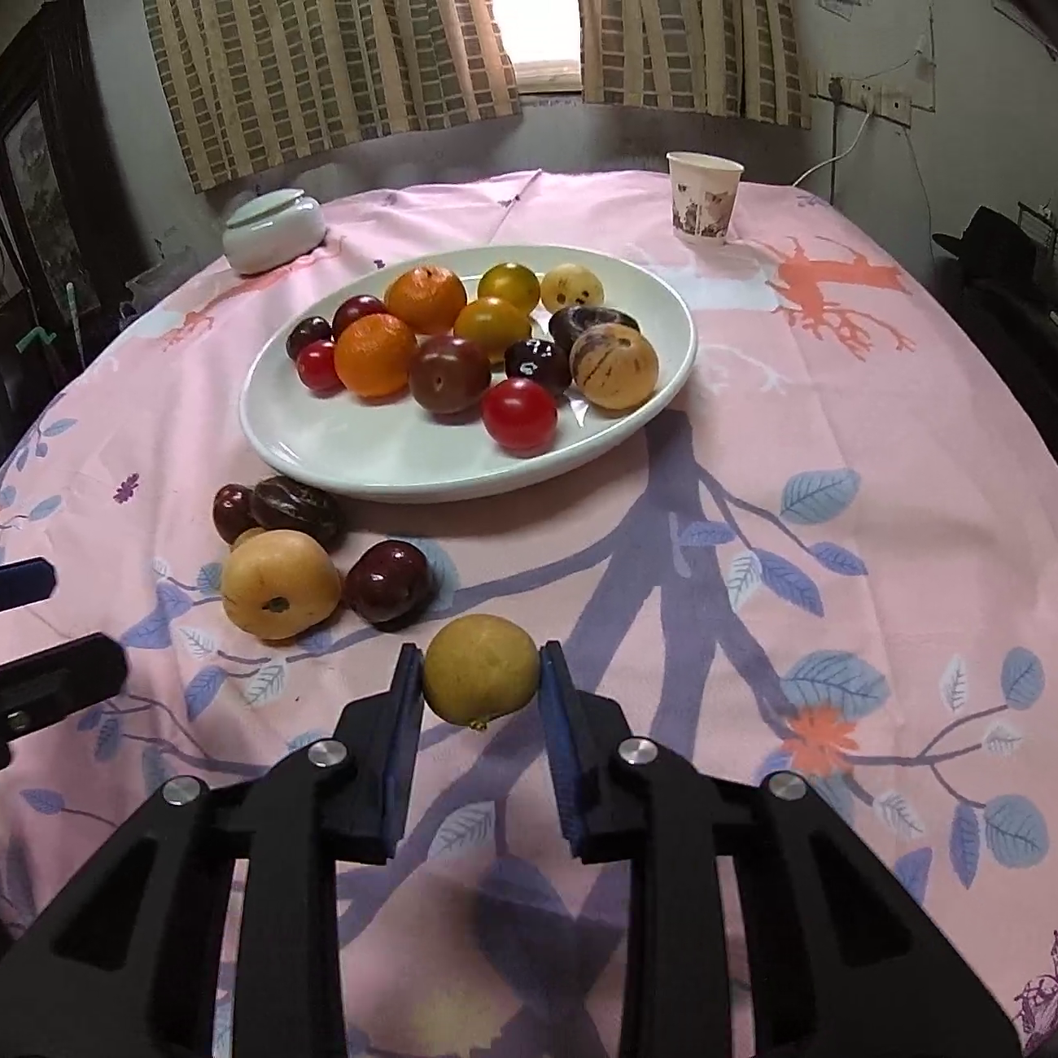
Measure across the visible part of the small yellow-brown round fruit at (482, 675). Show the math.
Real size: about 2.9 cm
Edges: (482, 614), (482, 729)
Size in the image = 729 - 614 = 115 px
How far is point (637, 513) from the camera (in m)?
0.199
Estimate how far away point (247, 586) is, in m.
0.164
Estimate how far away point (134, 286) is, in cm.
86.9
